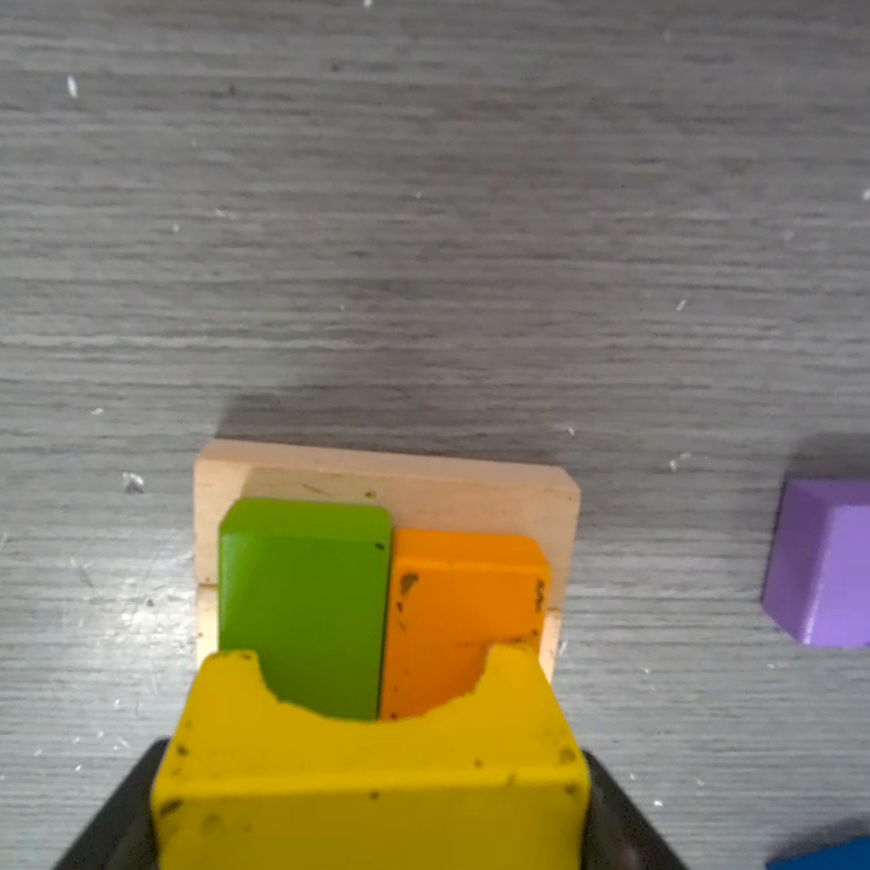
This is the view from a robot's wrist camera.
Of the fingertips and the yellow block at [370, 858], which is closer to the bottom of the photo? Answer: The yellow block at [370, 858].
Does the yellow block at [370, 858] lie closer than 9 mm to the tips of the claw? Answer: No.
